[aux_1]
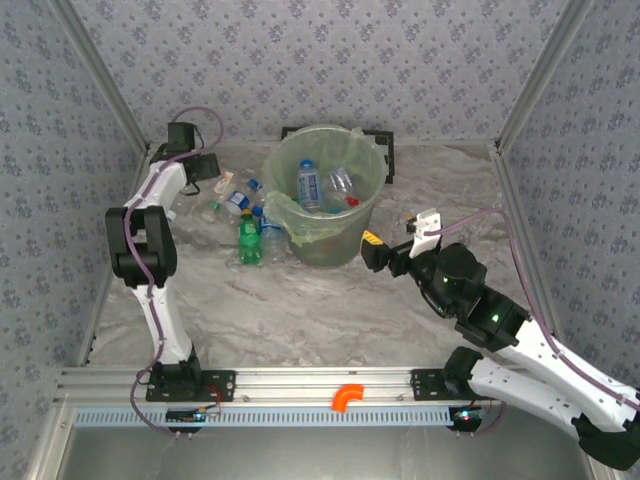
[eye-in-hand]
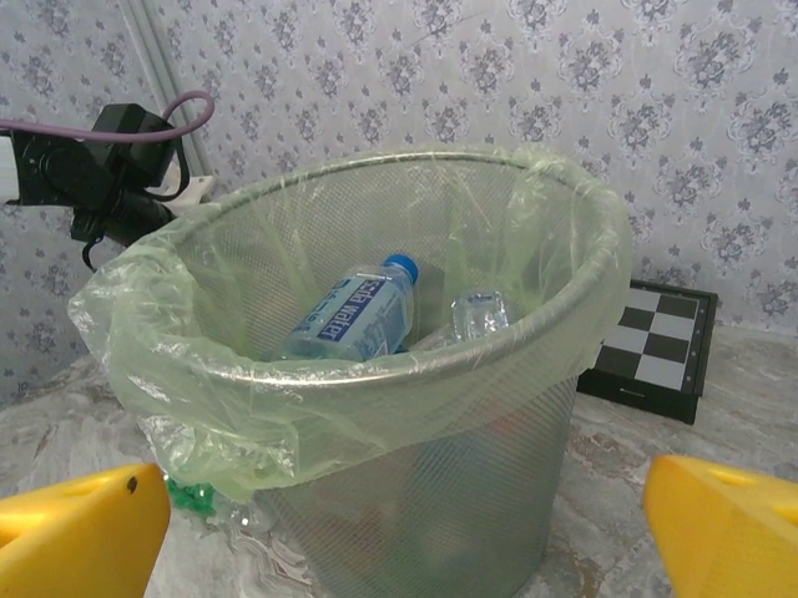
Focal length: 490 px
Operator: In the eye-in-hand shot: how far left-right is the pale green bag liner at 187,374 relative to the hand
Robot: Left: 86 mm.
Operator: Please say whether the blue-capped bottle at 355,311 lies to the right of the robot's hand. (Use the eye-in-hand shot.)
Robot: No.
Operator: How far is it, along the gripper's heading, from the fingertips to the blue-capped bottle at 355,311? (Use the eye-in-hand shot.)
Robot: Around 224 mm.
